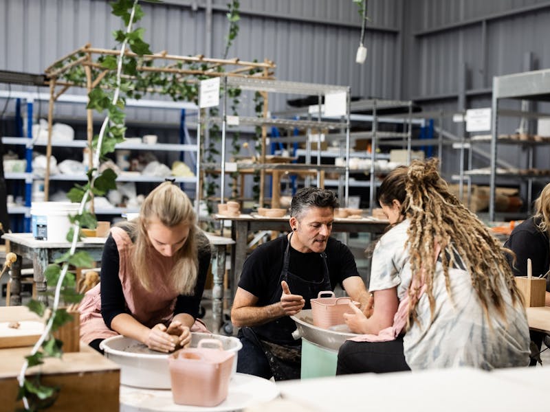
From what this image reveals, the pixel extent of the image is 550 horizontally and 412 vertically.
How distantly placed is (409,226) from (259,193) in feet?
21.1

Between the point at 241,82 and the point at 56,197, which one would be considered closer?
the point at 241,82

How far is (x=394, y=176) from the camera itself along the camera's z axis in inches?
104

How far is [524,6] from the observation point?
11.4 metres

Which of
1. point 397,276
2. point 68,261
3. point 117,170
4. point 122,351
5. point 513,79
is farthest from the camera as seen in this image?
point 117,170

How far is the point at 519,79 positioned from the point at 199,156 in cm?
344

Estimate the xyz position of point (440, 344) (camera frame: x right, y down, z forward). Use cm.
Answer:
(55, 46, 235)

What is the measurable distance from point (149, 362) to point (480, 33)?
11.7 meters

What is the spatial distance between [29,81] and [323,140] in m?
4.62

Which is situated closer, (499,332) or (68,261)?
(68,261)

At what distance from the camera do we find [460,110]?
12433 millimetres

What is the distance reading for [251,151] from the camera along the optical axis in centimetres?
1230

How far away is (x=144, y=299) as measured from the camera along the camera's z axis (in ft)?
8.97

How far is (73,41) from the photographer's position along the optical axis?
10.8 meters

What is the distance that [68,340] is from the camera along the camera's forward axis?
1852 millimetres

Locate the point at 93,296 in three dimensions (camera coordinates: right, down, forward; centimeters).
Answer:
(-77, 39, 300)

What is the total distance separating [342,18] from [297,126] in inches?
262

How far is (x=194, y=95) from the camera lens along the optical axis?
27.9 ft

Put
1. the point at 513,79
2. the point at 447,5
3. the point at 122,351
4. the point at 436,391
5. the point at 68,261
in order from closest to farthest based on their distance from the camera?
the point at 436,391 < the point at 68,261 < the point at 122,351 < the point at 513,79 < the point at 447,5

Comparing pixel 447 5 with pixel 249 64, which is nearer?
pixel 249 64

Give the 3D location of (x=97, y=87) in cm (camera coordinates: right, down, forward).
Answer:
(-46, -31, 184)

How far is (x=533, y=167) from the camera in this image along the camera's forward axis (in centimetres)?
1142

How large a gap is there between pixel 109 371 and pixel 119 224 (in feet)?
3.91
